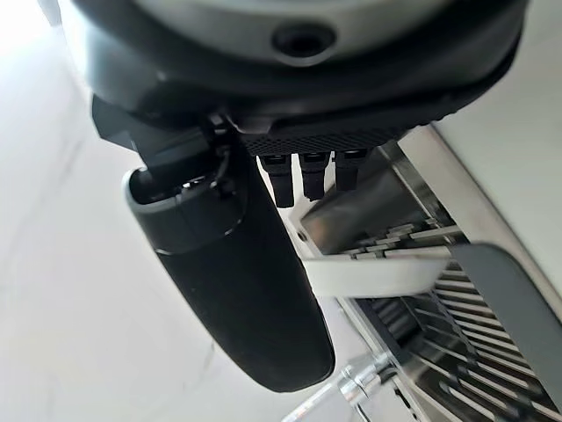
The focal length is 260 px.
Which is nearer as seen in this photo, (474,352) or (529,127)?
(529,127)

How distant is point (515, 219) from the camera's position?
0.383 feet

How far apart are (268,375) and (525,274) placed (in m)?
0.13

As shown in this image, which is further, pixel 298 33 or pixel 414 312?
pixel 414 312

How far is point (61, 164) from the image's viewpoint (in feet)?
1.87

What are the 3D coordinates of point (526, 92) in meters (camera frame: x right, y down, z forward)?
(0.086, -0.045, 0.091)

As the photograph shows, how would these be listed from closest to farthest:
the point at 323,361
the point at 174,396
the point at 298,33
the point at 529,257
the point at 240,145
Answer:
the point at 298,33
the point at 240,145
the point at 323,361
the point at 529,257
the point at 174,396

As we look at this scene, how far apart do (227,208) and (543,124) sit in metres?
0.11

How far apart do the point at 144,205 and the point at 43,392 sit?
0.71 metres

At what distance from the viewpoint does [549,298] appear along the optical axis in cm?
11.8

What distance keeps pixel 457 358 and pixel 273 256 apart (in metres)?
0.40

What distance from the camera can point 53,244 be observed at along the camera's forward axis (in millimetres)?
542

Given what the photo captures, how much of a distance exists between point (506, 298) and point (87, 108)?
0.77 meters

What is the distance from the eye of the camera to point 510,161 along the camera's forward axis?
10.6cm

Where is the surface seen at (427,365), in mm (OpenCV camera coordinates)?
(215, 213, 389)

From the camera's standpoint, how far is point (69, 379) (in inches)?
20.06

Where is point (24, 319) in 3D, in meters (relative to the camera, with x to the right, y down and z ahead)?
(-0.512, 0.197, 0.519)

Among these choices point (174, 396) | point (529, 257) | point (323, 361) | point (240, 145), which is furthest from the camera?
point (174, 396)

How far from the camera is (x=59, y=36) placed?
61.8cm

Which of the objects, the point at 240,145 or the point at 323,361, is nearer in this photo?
the point at 240,145

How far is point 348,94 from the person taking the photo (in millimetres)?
48

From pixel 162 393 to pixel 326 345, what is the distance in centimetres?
58.5

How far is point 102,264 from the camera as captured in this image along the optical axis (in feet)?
1.77
